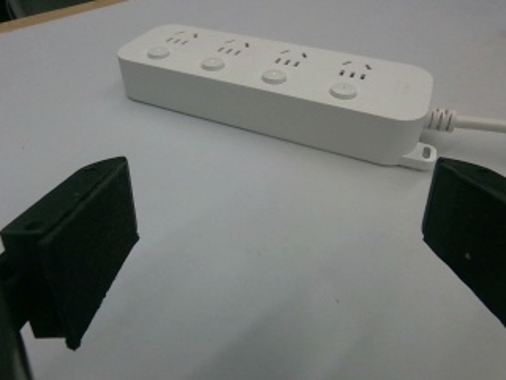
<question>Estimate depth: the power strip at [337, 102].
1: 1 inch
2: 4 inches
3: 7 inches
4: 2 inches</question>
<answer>3</answer>
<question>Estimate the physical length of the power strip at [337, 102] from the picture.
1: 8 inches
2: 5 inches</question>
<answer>1</answer>
